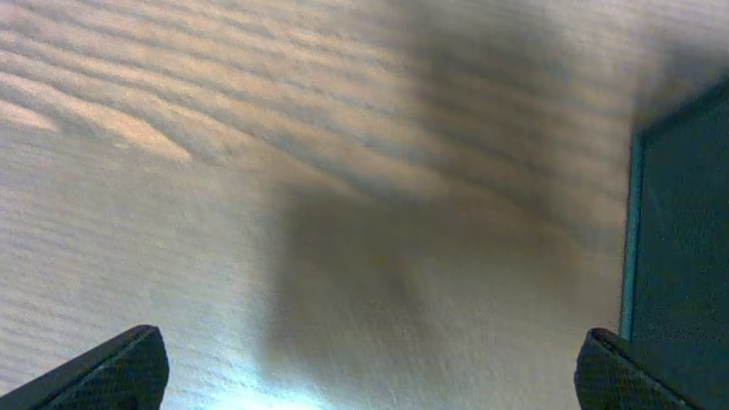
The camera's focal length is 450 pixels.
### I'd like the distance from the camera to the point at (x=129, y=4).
8.0 inches from the camera.

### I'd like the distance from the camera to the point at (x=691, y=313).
5.7 inches from the camera.

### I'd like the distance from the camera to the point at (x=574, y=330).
6.8 inches from the camera.

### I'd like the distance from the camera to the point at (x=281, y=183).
7.3 inches from the camera.

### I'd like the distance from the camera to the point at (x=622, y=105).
7.5 inches from the camera.

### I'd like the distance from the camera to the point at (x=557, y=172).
7.3 inches from the camera.

